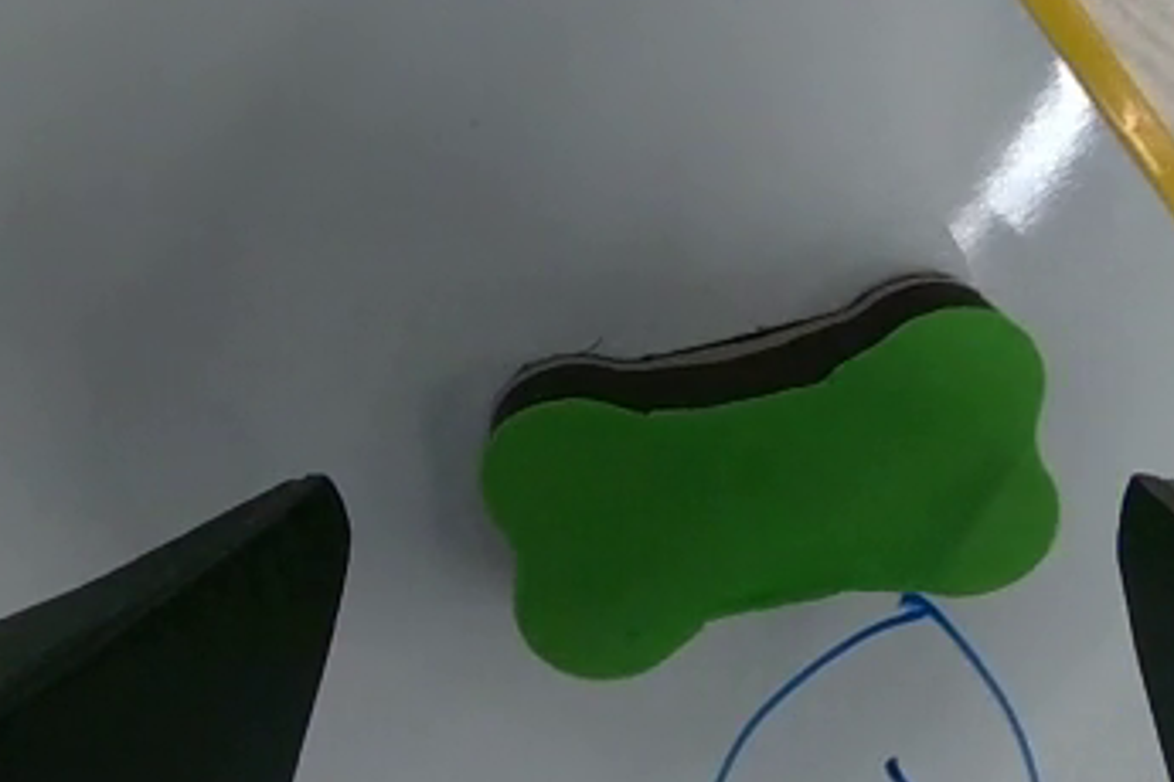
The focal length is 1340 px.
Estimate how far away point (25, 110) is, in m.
0.163
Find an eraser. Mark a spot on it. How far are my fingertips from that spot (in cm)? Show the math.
Where the fingertips would meet: at (730, 508), depth ≈ 14.9 cm
Eraser: at (770, 477), depth ≈ 17.4 cm
Forward = object depth - fingertip depth = 17.4 - 14.9 = 2.5 cm
Right of the fingertips ≈ 0.5 cm
Down from the fingertips ≈ -0.1 cm
Total distance = √(forward² + right² + down²) = √(2.5² + 0.5² + (-0.1)²) = 2.6 cm
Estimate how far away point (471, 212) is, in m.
0.173
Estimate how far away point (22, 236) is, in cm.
16.8
